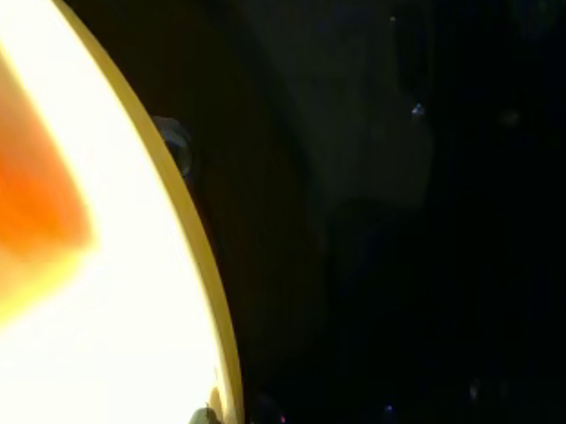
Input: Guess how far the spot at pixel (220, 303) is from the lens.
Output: About 3.6in.
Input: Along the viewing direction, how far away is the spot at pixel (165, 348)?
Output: About 3.9in.
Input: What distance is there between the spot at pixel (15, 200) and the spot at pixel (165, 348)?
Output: About 1.5in.
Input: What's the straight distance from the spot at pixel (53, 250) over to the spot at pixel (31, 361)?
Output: About 1.0in.
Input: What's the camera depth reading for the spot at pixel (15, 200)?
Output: About 4.0in.
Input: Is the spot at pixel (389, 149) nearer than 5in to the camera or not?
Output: Yes.
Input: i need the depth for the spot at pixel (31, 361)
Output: About 4.2in.
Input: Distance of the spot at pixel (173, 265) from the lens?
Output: About 3.7in.
